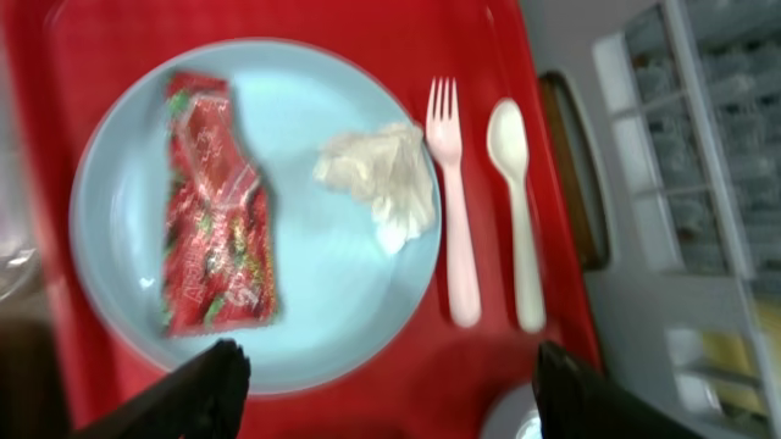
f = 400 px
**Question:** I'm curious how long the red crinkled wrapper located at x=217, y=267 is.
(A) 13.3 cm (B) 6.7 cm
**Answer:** (A) 13.3 cm

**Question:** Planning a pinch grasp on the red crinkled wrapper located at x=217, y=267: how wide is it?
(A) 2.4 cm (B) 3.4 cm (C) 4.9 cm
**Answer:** (C) 4.9 cm

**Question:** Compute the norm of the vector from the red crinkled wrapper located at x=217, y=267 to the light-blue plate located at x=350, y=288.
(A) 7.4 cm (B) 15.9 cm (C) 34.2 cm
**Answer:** (A) 7.4 cm

